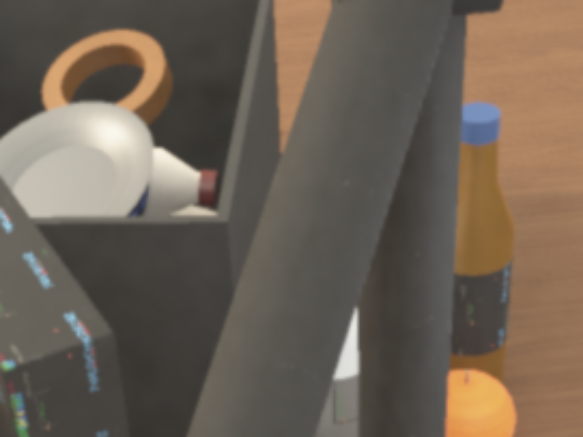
Check if the bottle at pixel (480, 250) is closer to camera than the box at pixel (35, 410). (yes/no) no
Check if the surface at (226, 54) is closer to camera than the surface at (467, 179). (yes/no) no
Check if the surface at (500, 248) is closer to camera than the surface at (267, 97). (yes/no) yes
Check if the surface at (9, 354) is closer to camera than the surface at (162, 420). (yes/no) yes
How far into the scene is the surface at (158, 91), counting from the camera? Answer in metres. A rough figure will do. 1.09 m
How far is the surface at (162, 420) away from the bottle at pixel (480, 250)? Answer in metres. A rough figure will do. 0.26 m
Measure the surface at (9, 354) to the box at pixel (35, 410), straight line. Answer in metres. A rough figure will do. 0.03 m
